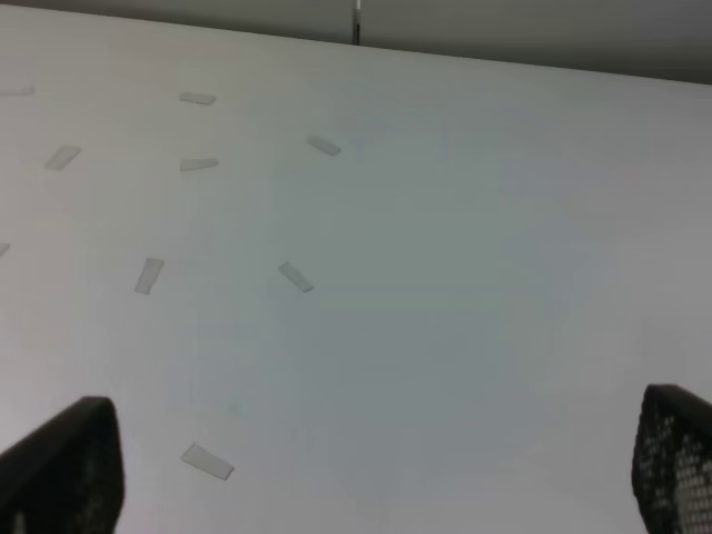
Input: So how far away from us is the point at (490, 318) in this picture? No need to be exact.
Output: Approx. 42 cm
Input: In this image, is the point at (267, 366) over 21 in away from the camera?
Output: No
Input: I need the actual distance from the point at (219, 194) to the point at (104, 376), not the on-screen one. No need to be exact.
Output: Approx. 17 cm
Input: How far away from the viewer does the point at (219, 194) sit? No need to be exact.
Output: Approx. 49 cm
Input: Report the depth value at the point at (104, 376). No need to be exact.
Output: Approx. 38 cm
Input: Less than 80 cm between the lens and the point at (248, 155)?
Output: Yes
